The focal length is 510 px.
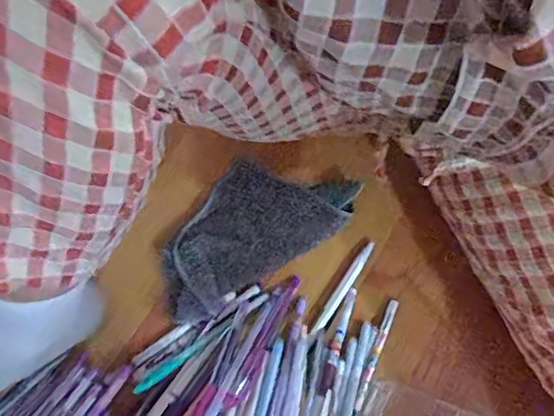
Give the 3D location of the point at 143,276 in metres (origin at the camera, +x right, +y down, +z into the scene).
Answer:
(-0.128, 0.066, 0.492)

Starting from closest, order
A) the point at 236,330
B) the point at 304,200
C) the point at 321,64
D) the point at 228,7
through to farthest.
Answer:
the point at 228,7
the point at 321,64
the point at 236,330
the point at 304,200

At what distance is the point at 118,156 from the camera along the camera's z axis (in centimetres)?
21.9

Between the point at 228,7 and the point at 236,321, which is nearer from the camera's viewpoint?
the point at 228,7

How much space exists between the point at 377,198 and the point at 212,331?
21.6cm

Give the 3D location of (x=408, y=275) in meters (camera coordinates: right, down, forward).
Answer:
(0.133, 0.068, 0.518)

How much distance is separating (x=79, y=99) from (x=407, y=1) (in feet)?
0.414

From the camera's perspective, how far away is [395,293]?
0.513 meters

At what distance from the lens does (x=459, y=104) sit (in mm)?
229

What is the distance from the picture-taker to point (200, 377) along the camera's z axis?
0.449 meters

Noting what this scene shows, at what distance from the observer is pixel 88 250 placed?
28.4 centimetres

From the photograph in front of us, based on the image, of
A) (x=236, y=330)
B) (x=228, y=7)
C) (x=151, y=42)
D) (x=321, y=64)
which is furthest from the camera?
(x=236, y=330)

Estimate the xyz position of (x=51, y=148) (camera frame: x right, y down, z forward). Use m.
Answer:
(-0.086, -0.023, 0.196)

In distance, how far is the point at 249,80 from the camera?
26.2cm

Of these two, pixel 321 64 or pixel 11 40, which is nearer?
pixel 11 40

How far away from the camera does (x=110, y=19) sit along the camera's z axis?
165 millimetres

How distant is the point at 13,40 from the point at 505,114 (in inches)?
7.66

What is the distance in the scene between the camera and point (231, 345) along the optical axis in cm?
46.2

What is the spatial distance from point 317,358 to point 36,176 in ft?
1.075

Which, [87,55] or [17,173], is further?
[17,173]

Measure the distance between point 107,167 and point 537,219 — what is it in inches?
13.84

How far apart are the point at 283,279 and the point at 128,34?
1.186ft

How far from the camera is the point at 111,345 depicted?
1.568 feet
